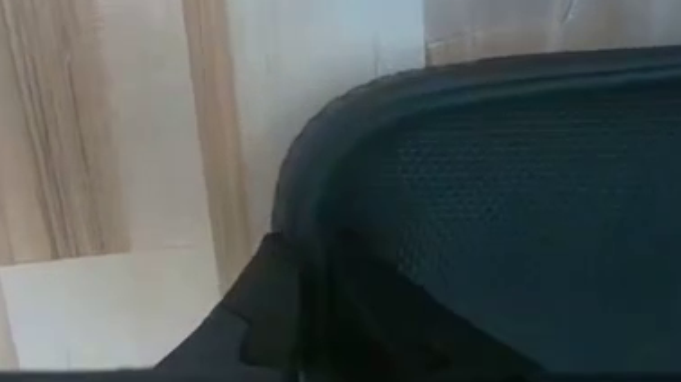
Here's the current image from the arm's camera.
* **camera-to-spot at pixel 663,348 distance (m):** 0.121
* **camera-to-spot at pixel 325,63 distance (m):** 0.095
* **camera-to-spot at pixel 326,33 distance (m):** 0.093
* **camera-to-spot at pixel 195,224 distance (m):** 0.099
